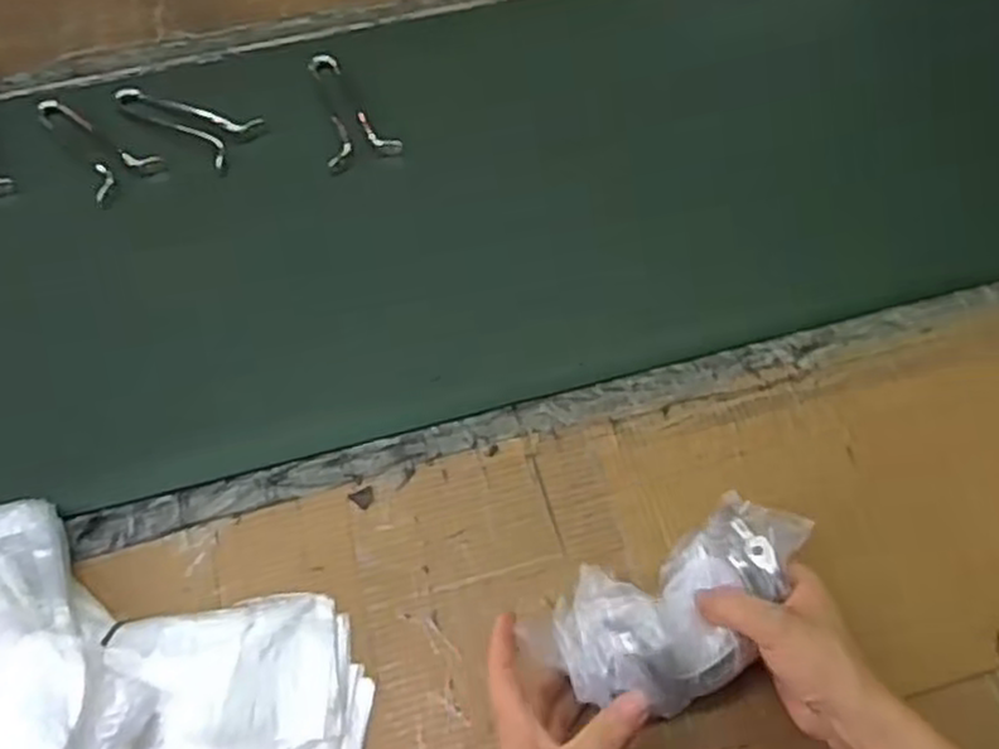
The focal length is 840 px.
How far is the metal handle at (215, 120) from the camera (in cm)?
84.2
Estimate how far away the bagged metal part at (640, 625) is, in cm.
52.1
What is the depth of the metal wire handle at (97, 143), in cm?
83.7
